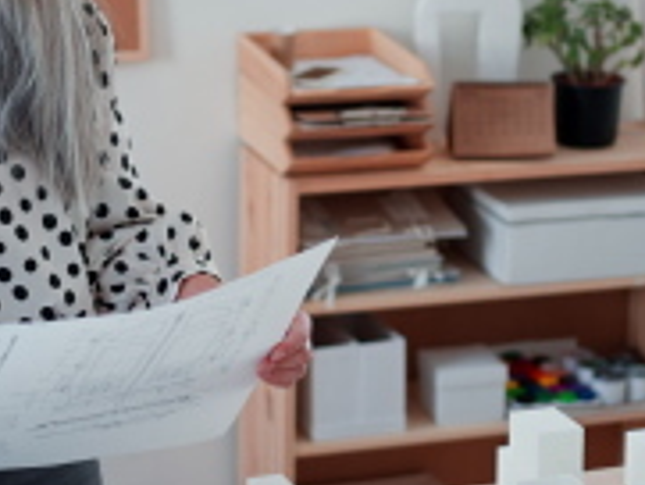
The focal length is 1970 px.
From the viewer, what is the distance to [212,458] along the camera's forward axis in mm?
3798

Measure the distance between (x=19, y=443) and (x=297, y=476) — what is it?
1.76m

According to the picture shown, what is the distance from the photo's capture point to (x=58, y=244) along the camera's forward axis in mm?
2062

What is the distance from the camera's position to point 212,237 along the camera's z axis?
144 inches

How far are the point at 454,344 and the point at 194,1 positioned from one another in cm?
84

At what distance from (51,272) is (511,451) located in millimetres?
538

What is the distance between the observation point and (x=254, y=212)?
3.54 metres

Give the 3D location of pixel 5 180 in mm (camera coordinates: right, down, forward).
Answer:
(-328, -64, 2029)

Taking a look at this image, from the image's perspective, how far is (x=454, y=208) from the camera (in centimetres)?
367

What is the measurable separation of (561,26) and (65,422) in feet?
6.09

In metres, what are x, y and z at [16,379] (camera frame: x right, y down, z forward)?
(-0.28, 0.12, 1.79)

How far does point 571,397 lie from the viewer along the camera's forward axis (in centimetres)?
360

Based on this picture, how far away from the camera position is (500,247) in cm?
345

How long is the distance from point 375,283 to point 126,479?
678 millimetres

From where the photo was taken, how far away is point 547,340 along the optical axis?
387 cm

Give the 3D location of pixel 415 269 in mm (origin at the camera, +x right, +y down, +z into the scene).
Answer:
(160, 46, 3440)

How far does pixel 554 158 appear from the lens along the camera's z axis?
3.45 metres

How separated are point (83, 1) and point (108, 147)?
159 mm
